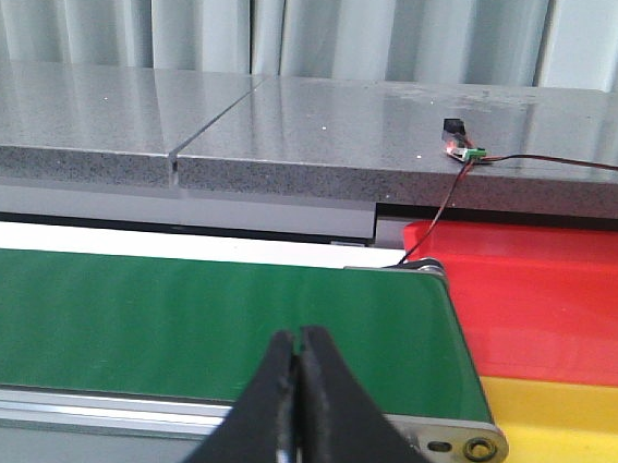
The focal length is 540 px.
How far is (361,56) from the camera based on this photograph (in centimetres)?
116.0

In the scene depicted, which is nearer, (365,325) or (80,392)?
(80,392)

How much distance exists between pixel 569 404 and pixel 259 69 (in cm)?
96.3

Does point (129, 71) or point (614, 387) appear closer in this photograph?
point (614, 387)

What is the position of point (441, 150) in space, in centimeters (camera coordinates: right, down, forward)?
(15.6, -9.5, 63.5)

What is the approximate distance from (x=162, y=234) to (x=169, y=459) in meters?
0.360

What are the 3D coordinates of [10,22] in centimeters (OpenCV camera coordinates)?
(-66.6, -46.7, 118.4)

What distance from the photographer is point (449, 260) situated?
0.583 m

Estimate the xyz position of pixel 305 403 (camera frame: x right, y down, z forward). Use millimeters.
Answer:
(-1, 29, 91)

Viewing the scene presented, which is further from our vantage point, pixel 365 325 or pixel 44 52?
pixel 44 52

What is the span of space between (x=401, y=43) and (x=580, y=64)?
0.359 metres

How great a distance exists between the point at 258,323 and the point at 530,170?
36.9cm

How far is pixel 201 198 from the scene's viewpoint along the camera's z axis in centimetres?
60.9

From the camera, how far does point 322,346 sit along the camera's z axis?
0.337ft

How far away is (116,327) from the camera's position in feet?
1.090

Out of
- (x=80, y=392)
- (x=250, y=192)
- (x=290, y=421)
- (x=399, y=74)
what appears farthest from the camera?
(x=399, y=74)

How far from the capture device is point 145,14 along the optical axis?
1162mm

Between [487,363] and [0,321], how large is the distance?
1.136 ft

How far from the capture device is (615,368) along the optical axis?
42.6 centimetres

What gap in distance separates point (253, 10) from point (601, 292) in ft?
2.923

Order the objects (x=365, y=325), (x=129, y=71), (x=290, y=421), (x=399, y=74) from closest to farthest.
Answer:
(x=290, y=421), (x=365, y=325), (x=129, y=71), (x=399, y=74)

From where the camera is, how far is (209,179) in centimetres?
58.4

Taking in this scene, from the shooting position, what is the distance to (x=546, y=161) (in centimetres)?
59.9
